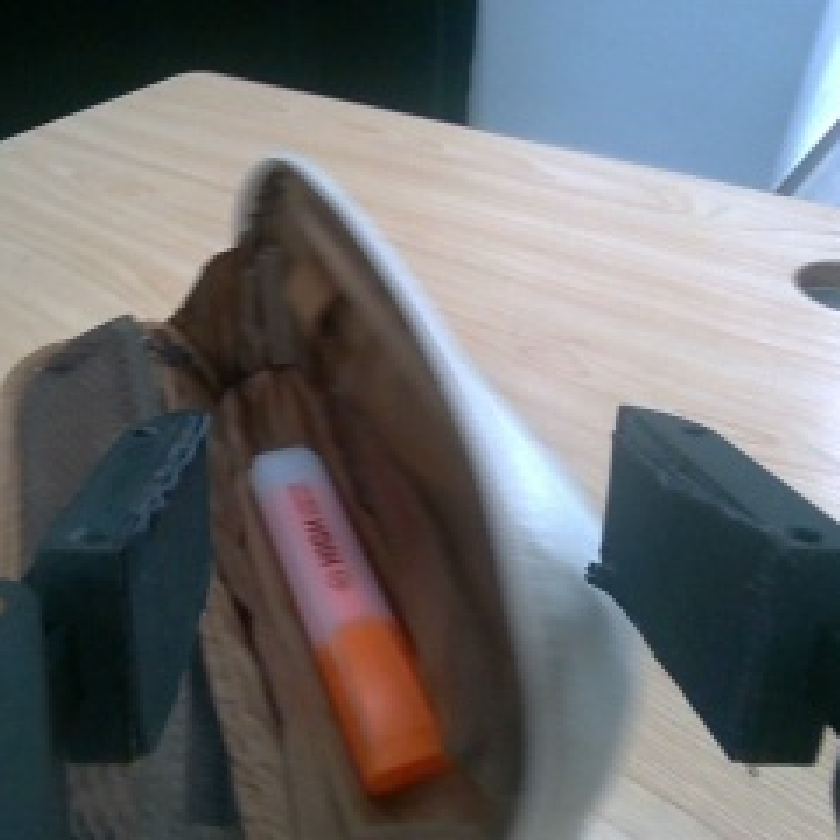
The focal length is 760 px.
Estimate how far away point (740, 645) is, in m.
0.073
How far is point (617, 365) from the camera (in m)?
0.321
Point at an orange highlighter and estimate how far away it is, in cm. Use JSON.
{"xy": [365, 656], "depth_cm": 20.0}
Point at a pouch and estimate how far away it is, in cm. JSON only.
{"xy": [393, 404], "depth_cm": 17.9}
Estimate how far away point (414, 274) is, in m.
0.387
